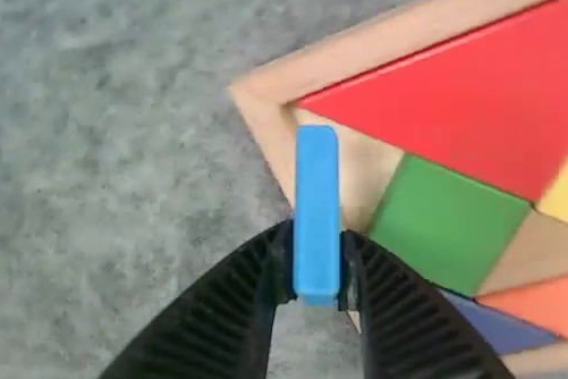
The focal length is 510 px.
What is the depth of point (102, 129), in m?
0.149
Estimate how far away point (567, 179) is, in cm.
13.5
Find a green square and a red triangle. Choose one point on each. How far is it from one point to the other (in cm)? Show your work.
Green square: at (447, 225), depth ≈ 14.5 cm
Red triangle: at (511, 92), depth ≈ 12.6 cm
Difference across the image ≈ 3.7 cm
Depth difference = 14.5 − 12.6 = 1.9 cm
Distance = √(difference across the image² + depth difference²) = √(3.7² + 1.9²) = 4.2 cm
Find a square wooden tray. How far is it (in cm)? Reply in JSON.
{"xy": [432, 25], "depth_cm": 12.2}
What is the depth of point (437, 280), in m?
0.154
